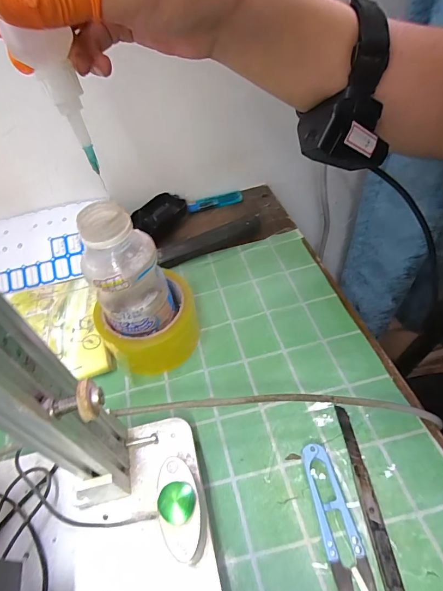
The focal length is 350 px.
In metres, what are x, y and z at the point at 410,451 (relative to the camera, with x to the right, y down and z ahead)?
(0.140, 0.117, 0.275)

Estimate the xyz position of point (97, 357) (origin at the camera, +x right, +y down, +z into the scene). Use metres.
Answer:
(-0.123, 0.061, 0.334)

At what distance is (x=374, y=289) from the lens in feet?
2.04

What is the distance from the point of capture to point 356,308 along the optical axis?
0.68 m

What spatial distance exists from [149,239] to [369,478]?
247mm

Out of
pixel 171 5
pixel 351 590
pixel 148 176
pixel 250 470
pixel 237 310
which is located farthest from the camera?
pixel 148 176

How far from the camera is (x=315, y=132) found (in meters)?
0.25

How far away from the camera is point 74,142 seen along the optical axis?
40.8 centimetres

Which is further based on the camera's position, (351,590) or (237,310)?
(237,310)

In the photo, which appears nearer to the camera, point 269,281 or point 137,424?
point 137,424

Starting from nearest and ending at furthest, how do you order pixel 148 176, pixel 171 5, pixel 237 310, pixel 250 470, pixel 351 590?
pixel 171 5, pixel 351 590, pixel 250 470, pixel 237 310, pixel 148 176

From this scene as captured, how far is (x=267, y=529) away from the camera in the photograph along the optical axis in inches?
9.79

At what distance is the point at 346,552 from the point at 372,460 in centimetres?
6.5

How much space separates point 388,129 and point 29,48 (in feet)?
0.85

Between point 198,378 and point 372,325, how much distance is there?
1.516 feet

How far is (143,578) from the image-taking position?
0.718 feet

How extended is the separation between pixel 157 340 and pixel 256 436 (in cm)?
11.5

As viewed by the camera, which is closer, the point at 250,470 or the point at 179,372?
the point at 250,470

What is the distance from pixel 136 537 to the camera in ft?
0.77

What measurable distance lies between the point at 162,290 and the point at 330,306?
0.583 ft

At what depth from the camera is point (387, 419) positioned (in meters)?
0.29

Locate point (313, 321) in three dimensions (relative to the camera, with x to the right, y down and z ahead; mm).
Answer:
(90, 26, 360)

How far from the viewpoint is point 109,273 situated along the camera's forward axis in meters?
0.26
